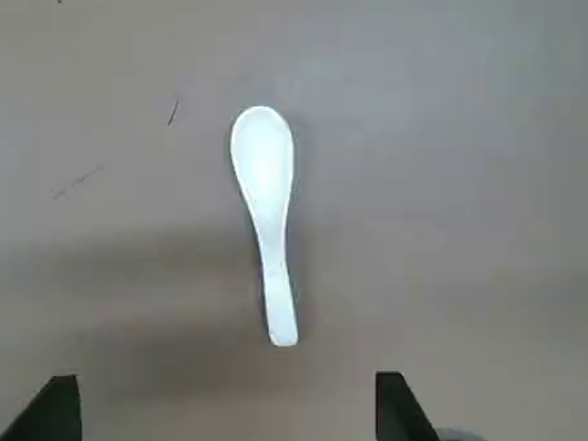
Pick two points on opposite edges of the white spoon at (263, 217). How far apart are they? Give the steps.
True size ≈ 12.9 cm
Edge pixels: (261, 106), (266, 318)
Size in pixels = √((266 - 261)² + (318 - 106)²) = 212 px
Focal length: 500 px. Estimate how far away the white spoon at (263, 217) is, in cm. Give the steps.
Distance = focal length × true size / size in pixels = 500 × 12.9 / 212 = 30.4 cm
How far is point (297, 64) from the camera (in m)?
0.303
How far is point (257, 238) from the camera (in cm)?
31.0
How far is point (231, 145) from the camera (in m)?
0.295
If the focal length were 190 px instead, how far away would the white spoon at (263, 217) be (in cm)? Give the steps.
Distance = focal length × true size / size in pixels = 190 × 12.9 / 212 = 11.6 cm
